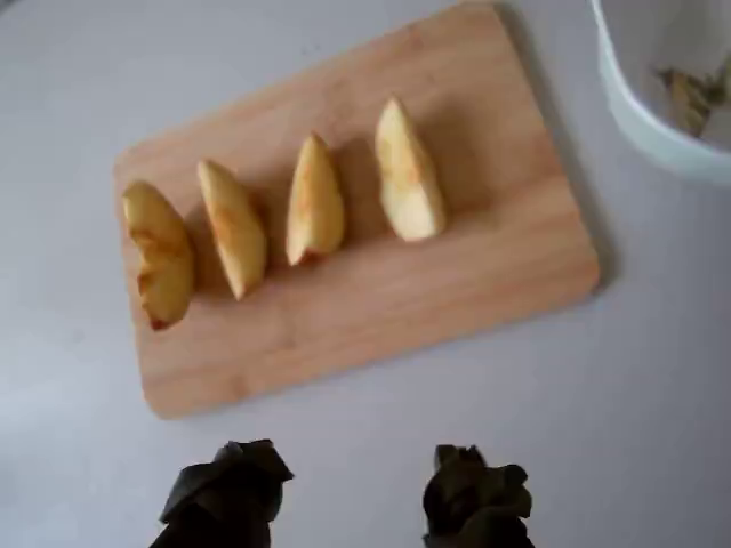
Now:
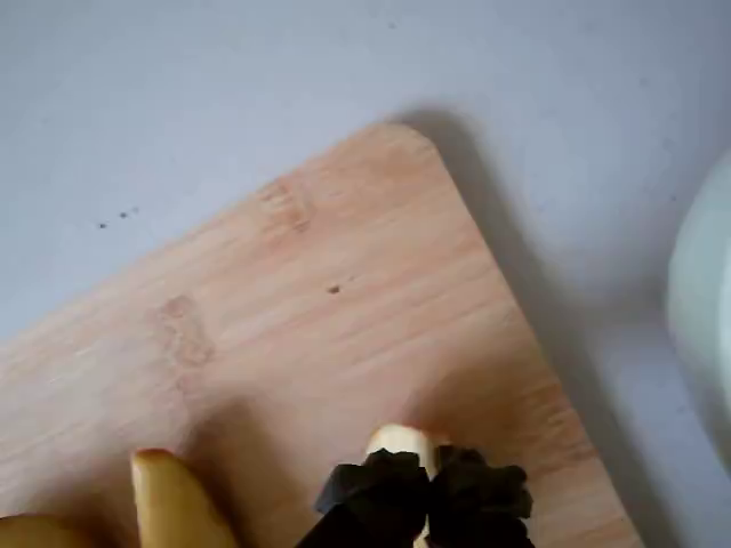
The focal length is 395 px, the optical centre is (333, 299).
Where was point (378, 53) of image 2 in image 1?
out of view
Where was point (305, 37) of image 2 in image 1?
out of view
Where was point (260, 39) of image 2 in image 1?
out of view
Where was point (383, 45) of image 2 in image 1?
out of view
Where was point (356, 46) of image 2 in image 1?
out of view
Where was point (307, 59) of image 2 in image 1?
out of view
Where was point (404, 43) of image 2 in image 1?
out of view
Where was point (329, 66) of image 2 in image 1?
out of view
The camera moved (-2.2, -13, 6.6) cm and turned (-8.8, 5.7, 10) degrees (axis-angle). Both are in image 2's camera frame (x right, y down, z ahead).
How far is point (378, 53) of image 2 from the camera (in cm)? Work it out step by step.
In image 1: out of view, so can't triangulate
Depth by eye ≈ 13.1 cm
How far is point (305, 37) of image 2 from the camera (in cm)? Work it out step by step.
In image 1: out of view, so can't triangulate
Depth by eye ≈ 13.5 cm
